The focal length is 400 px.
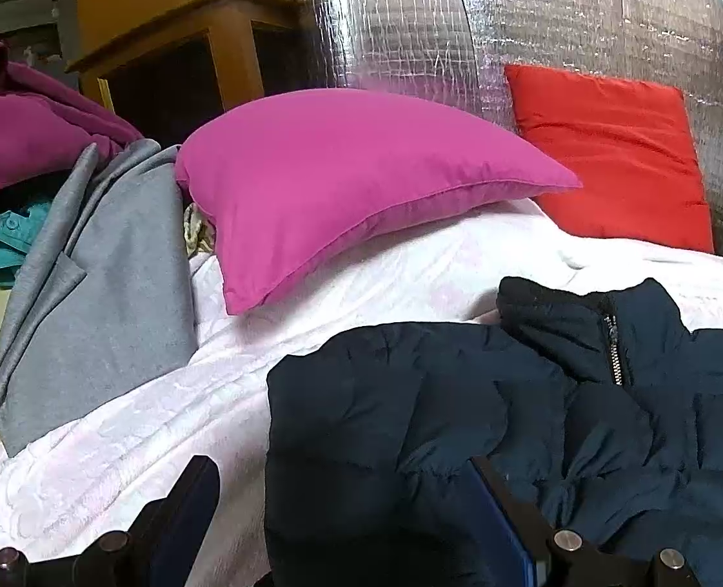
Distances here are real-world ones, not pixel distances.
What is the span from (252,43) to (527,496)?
2.482 ft

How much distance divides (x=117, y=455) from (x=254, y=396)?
0.130 metres

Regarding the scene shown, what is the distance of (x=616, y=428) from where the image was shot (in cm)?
17.3

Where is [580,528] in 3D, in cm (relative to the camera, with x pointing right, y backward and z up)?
(10.4, -13.7, -10.2)

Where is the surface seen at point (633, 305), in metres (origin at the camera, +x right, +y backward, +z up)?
(0.221, -0.267, 0.000)

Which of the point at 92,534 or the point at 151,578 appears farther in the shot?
the point at 92,534

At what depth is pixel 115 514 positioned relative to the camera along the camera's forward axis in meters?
0.210

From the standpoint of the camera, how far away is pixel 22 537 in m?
0.182

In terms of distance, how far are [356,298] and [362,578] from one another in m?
0.286

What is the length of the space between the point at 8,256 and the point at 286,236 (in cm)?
35.6

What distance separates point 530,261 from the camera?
1.355 ft

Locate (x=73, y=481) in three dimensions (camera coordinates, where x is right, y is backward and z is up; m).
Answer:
(-0.242, -0.238, -0.148)

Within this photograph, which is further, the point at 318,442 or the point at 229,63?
the point at 229,63

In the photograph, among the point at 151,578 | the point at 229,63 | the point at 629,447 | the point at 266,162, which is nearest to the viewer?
the point at 151,578

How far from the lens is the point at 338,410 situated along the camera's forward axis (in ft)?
0.710

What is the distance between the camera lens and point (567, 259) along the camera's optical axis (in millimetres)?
443

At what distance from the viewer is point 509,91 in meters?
0.695

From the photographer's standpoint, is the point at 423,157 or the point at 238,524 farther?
the point at 423,157

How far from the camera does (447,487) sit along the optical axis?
0.172 meters

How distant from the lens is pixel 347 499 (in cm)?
17.3

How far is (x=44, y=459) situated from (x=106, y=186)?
33.9cm

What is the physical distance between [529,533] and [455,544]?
3.95 inches

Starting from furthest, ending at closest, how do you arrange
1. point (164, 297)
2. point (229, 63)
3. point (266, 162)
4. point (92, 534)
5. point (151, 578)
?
point (229, 63) → point (164, 297) → point (266, 162) → point (92, 534) → point (151, 578)
